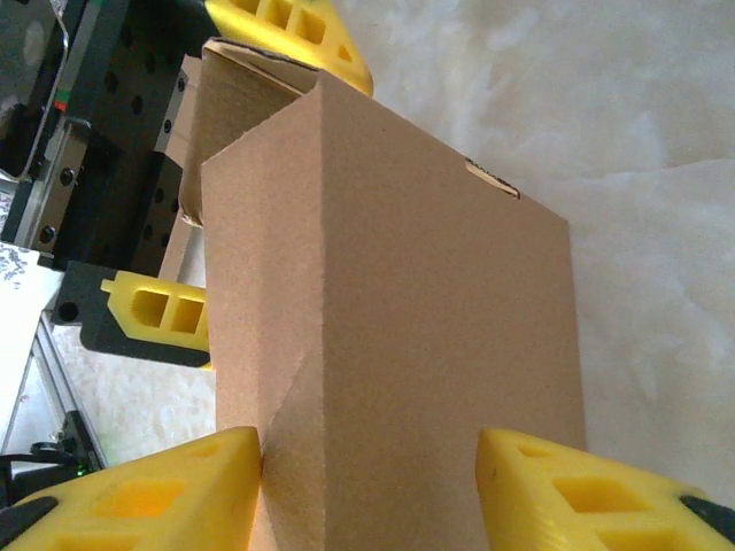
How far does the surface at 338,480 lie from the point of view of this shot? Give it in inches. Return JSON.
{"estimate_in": 3.1}
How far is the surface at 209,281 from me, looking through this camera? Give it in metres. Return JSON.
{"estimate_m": 0.108}
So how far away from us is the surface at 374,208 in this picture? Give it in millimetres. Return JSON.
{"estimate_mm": 93}
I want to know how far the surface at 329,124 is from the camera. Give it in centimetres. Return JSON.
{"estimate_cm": 8.6}
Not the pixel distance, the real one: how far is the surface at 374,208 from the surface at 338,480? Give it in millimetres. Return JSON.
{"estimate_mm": 52}
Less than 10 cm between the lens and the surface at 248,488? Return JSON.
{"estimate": true}
